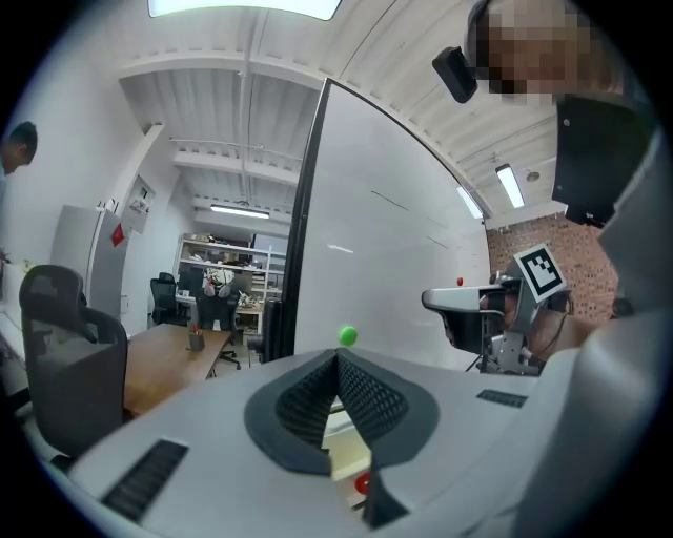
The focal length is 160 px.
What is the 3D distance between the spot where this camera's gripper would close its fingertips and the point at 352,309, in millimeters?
190

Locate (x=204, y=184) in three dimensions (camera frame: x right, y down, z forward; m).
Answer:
(-3.255, -2.006, 2.953)

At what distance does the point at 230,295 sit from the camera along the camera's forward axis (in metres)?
2.053

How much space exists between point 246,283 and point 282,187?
2421 mm

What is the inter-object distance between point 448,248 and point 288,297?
59.3cm

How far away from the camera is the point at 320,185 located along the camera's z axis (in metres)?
0.289

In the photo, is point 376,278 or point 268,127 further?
point 268,127

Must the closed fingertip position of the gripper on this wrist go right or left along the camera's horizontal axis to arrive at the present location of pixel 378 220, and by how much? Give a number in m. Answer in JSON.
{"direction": "right", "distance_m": 0.084}

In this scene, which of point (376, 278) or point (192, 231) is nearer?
point (376, 278)

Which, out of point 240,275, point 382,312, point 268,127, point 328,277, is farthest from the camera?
point 240,275

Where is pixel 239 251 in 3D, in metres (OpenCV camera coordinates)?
(-2.778, -0.416, 4.054)

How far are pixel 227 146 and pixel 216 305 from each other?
260.7cm

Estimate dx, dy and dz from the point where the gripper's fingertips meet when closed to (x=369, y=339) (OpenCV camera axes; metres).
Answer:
(0.057, 0.100, 0.200)

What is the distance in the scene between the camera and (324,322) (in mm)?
266

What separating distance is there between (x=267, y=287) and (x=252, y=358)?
2.183m

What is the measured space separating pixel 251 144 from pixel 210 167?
938 mm

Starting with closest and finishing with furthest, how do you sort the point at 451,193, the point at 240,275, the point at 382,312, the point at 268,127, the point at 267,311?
the point at 267,311 < the point at 382,312 < the point at 451,193 < the point at 268,127 < the point at 240,275

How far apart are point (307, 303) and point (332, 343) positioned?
8.9 cm

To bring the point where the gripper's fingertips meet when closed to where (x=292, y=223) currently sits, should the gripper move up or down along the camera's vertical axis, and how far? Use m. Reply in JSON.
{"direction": "up", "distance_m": 0.127}

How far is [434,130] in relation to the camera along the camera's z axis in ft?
5.387

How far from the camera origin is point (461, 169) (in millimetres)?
2174

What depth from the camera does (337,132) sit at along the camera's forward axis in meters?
0.328

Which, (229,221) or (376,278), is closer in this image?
(376,278)

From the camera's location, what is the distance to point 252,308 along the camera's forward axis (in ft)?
9.467

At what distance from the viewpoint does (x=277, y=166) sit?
104.62 inches

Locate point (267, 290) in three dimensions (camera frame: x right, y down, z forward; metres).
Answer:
(-1.867, 0.642, 3.993)

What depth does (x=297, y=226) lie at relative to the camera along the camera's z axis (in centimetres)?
25.9
